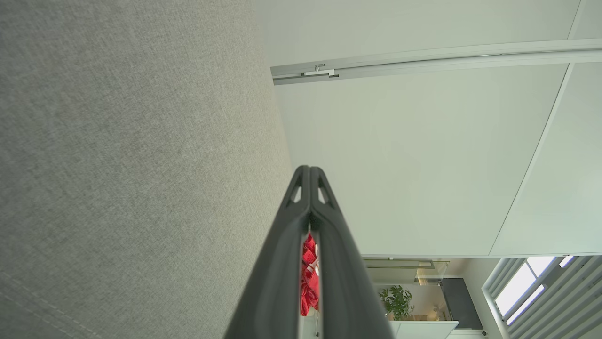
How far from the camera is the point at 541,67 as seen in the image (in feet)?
2.198

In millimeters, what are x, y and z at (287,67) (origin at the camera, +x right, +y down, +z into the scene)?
(-44, -299, 738)

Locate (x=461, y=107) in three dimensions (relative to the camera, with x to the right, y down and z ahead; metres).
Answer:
(0.544, -0.178, 0.760)

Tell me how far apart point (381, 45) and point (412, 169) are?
488 millimetres

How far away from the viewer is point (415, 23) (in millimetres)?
639

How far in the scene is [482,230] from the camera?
3.405 feet

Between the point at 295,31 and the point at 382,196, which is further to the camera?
the point at 382,196

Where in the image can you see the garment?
(308, 275)

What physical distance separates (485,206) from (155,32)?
124.9cm

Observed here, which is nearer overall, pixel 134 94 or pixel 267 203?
pixel 134 94

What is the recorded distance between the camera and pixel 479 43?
0.652m

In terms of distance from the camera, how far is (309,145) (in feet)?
2.917

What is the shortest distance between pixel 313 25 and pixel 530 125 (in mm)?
824

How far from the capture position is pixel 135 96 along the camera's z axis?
153 millimetres

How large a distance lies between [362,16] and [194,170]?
2.162ft

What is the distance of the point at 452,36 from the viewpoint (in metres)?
0.648

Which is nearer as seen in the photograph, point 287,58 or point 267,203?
point 267,203

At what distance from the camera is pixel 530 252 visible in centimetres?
108.8
